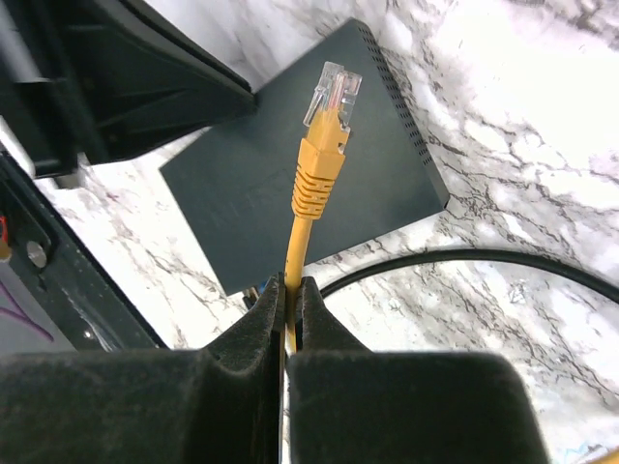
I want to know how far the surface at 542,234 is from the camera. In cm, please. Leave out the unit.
19
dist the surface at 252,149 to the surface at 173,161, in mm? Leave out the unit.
64
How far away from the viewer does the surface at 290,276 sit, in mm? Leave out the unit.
131
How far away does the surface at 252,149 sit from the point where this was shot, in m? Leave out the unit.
0.22
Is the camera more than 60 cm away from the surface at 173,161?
no
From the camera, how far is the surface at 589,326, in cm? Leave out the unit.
19
